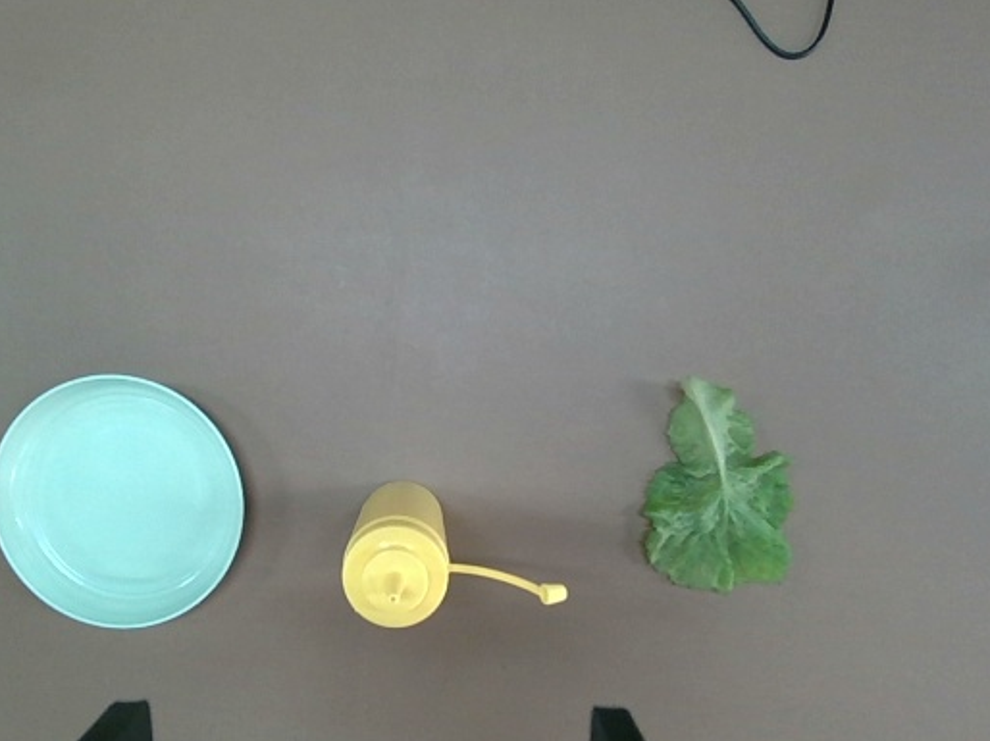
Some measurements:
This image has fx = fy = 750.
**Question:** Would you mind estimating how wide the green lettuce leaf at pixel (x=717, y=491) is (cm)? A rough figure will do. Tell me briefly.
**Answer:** Something like 11 cm.

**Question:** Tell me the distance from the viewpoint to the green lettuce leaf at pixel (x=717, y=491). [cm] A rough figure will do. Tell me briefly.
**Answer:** 57 cm or so.

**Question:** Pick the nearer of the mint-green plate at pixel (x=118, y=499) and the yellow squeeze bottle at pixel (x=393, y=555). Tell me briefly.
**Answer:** The closer one is the yellow squeeze bottle.

